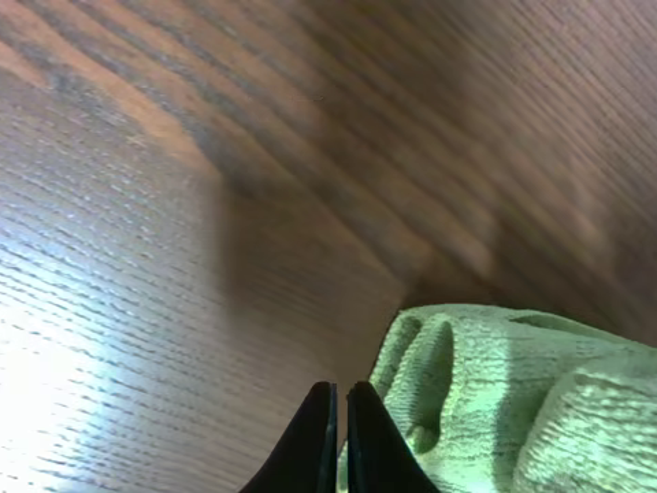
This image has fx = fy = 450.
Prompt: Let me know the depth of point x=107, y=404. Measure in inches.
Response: It's 6.1 inches away.

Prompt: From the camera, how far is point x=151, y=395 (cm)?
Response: Around 15.9 centimeters.

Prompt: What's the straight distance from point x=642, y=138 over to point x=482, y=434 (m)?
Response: About 0.182 meters.

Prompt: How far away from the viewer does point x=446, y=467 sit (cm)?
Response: Approximately 14.5 centimeters.

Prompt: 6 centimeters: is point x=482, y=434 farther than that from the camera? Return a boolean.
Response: true

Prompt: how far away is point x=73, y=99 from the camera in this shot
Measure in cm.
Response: Maybe 14.1 centimeters.

